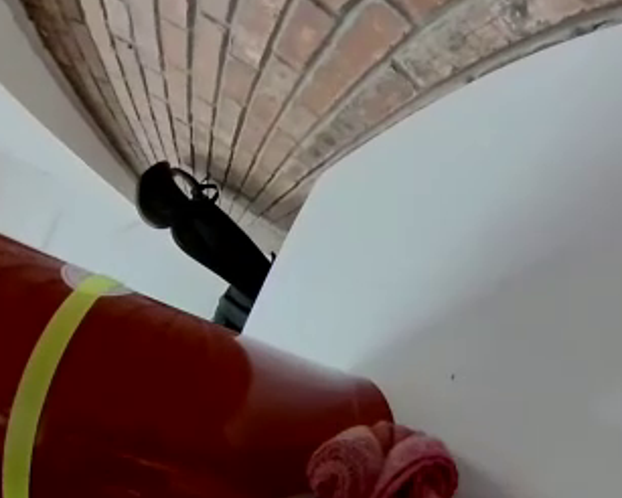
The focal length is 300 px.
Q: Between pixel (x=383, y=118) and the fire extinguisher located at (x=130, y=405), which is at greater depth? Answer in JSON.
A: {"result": "pixel (x=383, y=118)"}
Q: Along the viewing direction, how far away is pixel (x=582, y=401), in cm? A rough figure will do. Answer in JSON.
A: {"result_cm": 7}
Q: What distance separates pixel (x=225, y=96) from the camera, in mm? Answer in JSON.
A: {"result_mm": 571}
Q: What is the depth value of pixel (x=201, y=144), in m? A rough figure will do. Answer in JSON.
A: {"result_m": 0.87}
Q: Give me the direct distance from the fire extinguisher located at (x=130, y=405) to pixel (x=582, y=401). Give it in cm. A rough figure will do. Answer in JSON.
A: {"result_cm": 15}
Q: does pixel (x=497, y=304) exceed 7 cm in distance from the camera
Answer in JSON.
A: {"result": true}
